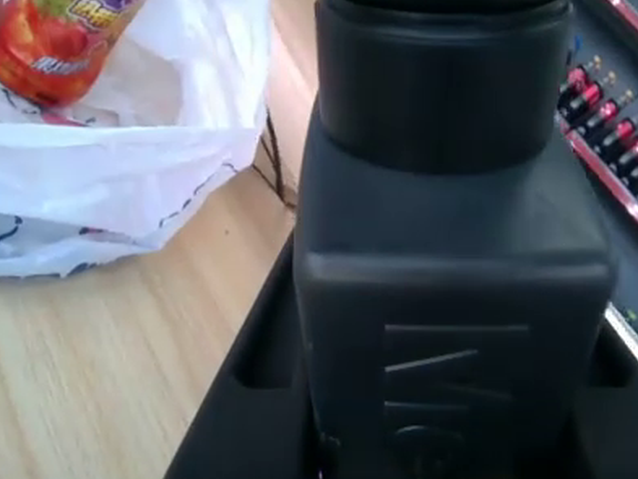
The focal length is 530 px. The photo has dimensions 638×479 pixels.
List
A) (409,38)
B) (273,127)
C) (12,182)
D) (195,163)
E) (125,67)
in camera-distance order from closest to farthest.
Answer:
(409,38) → (12,182) → (195,163) → (125,67) → (273,127)

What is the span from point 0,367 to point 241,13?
0.849 feet

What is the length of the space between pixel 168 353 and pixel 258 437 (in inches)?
8.71

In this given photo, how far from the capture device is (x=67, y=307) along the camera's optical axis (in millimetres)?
254

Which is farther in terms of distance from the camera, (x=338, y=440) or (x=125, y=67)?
(x=125, y=67)

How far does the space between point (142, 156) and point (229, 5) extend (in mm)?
155

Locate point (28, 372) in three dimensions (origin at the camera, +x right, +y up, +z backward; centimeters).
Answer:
(-11.3, -5.3, -22.1)

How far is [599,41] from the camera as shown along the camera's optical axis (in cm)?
169.5

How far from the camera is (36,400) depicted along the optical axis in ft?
0.706

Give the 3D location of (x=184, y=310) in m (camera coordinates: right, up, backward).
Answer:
(-0.075, -0.041, -0.311)

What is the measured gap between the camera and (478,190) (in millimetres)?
61

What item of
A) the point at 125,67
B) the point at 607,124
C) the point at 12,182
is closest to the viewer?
the point at 12,182

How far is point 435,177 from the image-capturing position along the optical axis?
0.064 metres

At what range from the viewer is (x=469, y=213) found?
0.194ft

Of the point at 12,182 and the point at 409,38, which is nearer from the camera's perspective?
the point at 409,38

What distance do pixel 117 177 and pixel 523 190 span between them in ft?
0.771

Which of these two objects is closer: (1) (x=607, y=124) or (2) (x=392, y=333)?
(2) (x=392, y=333)

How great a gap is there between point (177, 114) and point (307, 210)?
0.362m

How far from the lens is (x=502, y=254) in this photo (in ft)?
0.180

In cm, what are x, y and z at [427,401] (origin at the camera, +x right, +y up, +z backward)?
(1.4, -2.1, -6.7)

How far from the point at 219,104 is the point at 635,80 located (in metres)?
1.733

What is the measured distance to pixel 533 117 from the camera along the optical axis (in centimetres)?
6.1

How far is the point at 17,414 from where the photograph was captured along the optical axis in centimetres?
20.7
